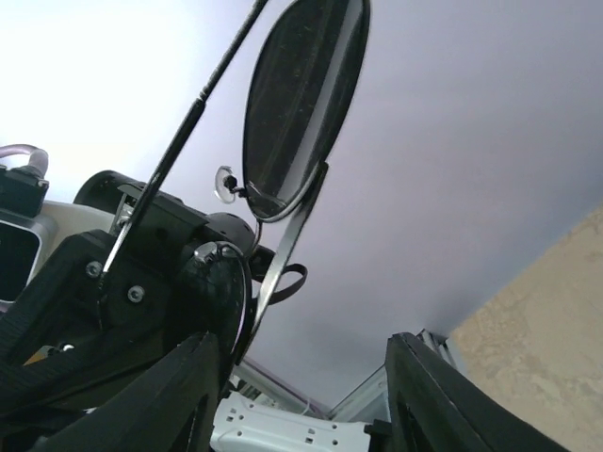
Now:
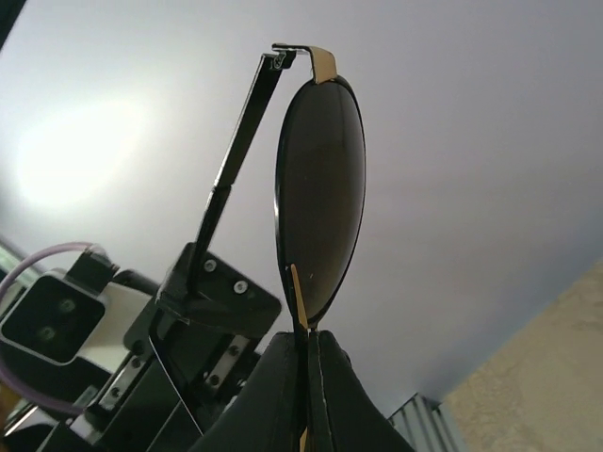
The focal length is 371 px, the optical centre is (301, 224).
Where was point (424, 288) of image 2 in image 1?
[431, 225]
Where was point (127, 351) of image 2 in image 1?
moved
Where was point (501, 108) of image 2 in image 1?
[518, 23]
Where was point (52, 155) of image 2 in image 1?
[38, 102]
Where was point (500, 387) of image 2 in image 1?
[507, 320]
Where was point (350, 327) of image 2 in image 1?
[356, 267]
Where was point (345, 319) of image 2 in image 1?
[350, 259]
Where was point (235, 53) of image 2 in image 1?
out of view
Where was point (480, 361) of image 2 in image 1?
[487, 296]
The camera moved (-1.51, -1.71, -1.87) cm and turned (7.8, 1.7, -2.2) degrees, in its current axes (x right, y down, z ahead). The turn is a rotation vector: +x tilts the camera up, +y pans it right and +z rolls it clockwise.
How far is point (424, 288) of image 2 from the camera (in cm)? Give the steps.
Same point in image 1: (431, 225)
Lens distortion: small
Corrected for the turn = (431, 225) rotated by (-7.8, -1.7, 2.2) degrees = (419, 280)
Shift in y = 280 - 288 = -8 px, too small to triangulate
Depth ≈ 64.8 cm
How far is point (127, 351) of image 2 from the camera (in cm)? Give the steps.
Same point in image 1: it moved, so can't triangulate
Depth ≈ 22.6 cm
